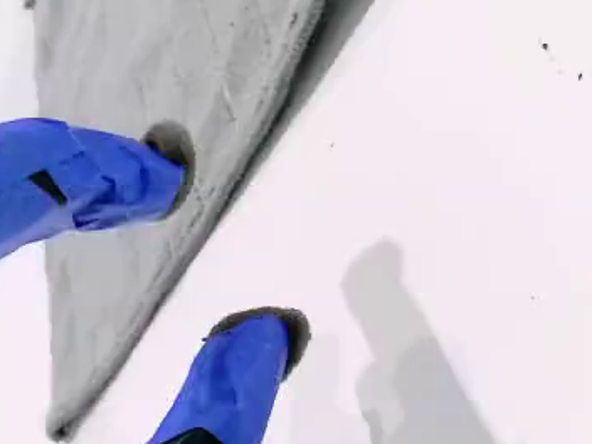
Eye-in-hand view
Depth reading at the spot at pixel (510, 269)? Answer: About 126 mm
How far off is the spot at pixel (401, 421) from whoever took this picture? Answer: About 143 mm
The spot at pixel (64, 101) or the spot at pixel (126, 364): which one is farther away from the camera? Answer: The spot at pixel (64, 101)
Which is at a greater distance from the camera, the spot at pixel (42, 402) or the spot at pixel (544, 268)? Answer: The spot at pixel (42, 402)
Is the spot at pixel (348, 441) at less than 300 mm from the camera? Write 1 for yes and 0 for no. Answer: 1
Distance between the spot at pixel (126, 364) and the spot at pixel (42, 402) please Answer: About 93 mm
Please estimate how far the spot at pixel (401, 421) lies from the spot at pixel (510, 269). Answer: About 38 mm
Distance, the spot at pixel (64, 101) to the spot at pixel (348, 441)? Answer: About 292 mm
